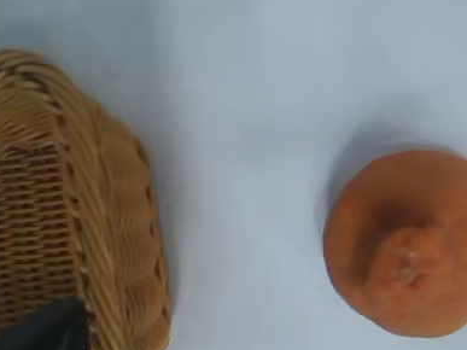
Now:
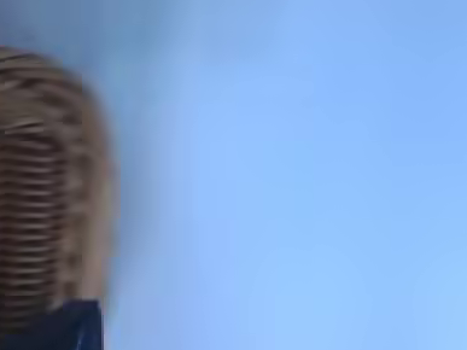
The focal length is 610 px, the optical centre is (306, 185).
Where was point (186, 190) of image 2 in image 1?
[225, 129]
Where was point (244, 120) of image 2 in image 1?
[259, 52]
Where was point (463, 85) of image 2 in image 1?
out of view
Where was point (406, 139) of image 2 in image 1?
[413, 29]
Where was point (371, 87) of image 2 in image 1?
out of view
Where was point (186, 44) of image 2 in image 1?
out of view
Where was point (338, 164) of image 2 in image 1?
[353, 71]
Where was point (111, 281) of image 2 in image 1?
[183, 225]
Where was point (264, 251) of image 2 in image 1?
[306, 171]
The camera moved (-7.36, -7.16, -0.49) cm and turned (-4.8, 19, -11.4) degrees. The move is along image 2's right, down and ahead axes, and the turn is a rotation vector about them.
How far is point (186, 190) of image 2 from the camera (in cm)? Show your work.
Same point in image 1: (225, 129)
Lens distortion: small
With the camera's turn undone = (225, 129) rotated by (4.8, -19, 11.4) degrees = (20, 30)
Shift in x = 20 − 186 = -166 px
Pixels from centre = 20 − 306 = -286 px
Depth = (focal length × move right − pixels from centre × move ahead) / shift = (610 × (-7.36) − (-286) × (-0.49)) / (-166) = (-4489.6 − 140.14) / (-166) = -4629.74 / (-166) = 27.9 cm
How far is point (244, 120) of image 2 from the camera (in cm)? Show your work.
Same point in image 1: (259, 52)
Lens distortion: small
With the camera's turn undone = (259, 52) rotated by (4.8, -19, 11.4) degrees = (76, -45)
Shift in x = 76 − 244 = -168 px
Pixels from centre = 76 − 306 = -230 px
Depth = (focal length × move right − pixels from centre × move ahead) / shift = (610 × (-7.36) − (-230) × (-0.49)) / (-168) = (-4489.6 − 112.7) / (-168) = -4602.3 / (-168) = 27.4 cm
